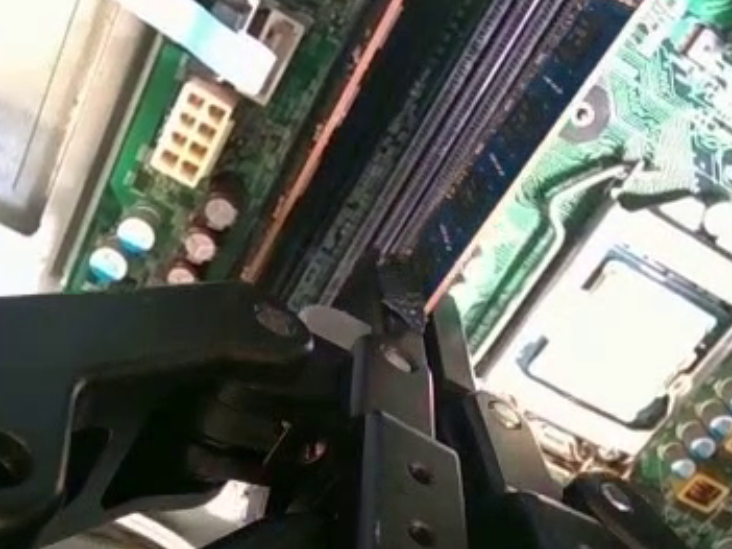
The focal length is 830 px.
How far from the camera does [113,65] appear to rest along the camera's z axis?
184 millimetres

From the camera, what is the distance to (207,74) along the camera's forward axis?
0.534ft

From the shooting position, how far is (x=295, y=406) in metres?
0.109

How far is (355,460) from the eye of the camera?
0.093m

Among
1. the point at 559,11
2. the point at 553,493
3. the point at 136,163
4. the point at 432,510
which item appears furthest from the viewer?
the point at 136,163

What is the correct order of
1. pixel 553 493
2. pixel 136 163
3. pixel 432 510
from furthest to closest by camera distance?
pixel 136 163 → pixel 553 493 → pixel 432 510

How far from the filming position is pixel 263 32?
15.9cm

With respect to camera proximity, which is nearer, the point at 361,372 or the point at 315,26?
the point at 361,372

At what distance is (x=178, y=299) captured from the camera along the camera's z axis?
105 mm

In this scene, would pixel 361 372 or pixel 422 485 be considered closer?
pixel 422 485

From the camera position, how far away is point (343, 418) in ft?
0.350

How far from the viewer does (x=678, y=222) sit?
179mm

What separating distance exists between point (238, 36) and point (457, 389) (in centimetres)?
7.2

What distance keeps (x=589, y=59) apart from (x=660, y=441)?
10.1 cm

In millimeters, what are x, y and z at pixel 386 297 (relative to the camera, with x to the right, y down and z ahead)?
(4, 4, 146)

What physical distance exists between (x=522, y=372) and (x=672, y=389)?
36 millimetres

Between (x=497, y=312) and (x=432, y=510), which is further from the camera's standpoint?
(x=497, y=312)

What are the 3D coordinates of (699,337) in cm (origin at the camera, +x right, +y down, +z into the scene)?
(7.7, 1.4, 18.8)

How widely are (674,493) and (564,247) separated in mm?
77

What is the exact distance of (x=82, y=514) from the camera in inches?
3.58

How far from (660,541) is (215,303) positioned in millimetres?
68

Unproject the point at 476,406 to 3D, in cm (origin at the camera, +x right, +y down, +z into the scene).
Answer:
(1.8, 2.1, 12.9)
